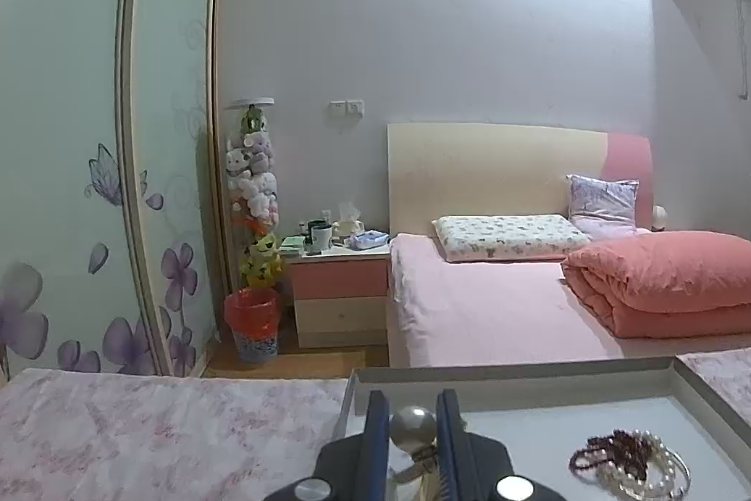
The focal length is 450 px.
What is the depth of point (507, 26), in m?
1.947
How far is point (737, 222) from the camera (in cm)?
238.6
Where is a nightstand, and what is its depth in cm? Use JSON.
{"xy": [340, 286], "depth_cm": 195.3}
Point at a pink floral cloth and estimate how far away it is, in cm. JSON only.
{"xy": [66, 465], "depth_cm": 27.3}
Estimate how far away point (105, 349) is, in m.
1.114
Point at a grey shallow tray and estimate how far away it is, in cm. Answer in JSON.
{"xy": [541, 410], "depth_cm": 37.8}
